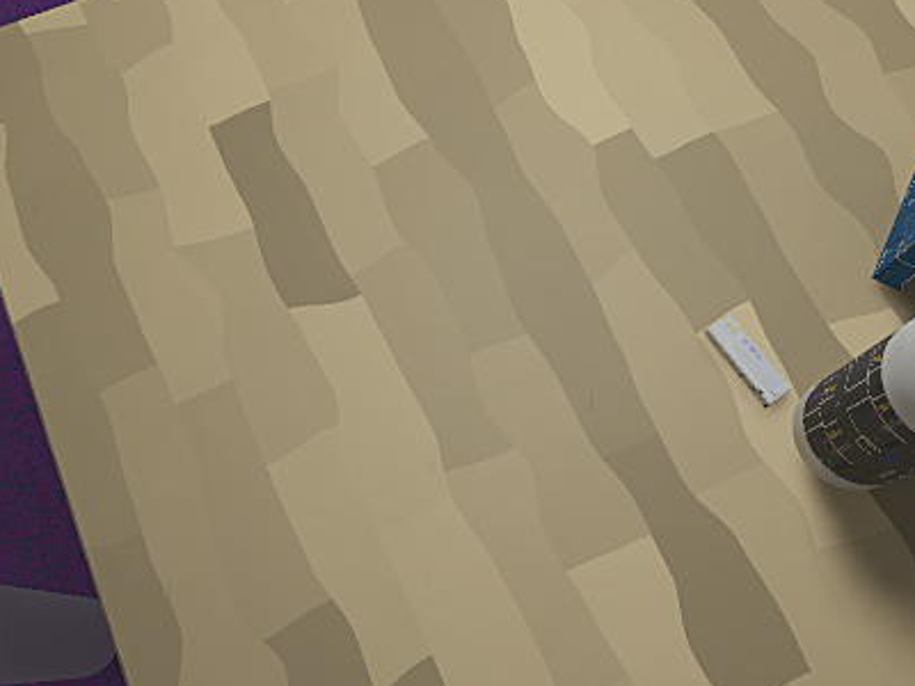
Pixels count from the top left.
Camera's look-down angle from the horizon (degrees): 71
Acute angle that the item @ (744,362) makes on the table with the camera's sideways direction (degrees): 55
